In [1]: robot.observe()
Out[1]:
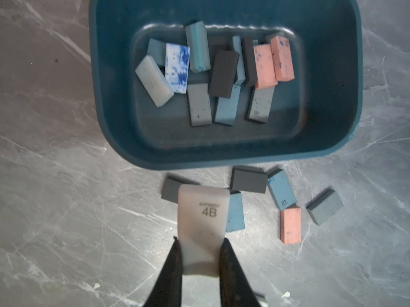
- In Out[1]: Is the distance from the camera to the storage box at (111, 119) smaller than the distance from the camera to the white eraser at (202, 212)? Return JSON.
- {"answer": false}
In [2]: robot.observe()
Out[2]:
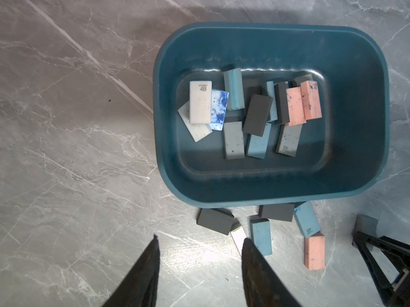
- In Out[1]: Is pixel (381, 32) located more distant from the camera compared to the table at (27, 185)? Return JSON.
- {"answer": true}
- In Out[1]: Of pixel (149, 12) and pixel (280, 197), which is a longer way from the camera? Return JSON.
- {"answer": "pixel (280, 197)"}
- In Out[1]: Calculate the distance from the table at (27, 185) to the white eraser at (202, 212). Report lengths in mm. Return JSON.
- {"answer_mm": 221}
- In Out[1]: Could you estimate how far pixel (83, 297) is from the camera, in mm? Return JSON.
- {"answer_mm": 202}
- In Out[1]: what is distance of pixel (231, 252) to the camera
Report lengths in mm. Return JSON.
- {"answer_mm": 82}
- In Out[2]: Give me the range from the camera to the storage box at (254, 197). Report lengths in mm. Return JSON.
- {"answer_mm": 178}
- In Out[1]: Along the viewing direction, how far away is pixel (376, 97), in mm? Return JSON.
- {"answer_mm": 251}
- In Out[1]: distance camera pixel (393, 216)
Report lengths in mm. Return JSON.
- {"answer_mm": 266}
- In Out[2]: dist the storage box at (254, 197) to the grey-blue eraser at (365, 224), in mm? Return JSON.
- {"answer_mm": 215}
